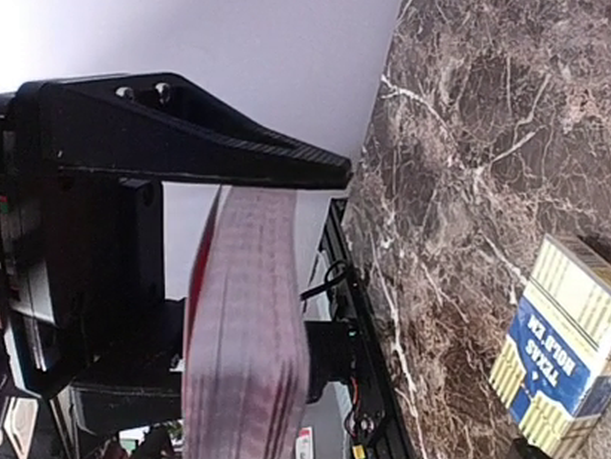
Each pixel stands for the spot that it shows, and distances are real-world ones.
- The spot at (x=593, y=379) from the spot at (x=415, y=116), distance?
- 29.3 cm
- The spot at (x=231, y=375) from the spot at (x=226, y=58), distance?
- 50.1 cm
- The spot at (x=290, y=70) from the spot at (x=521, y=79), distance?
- 31.2 cm
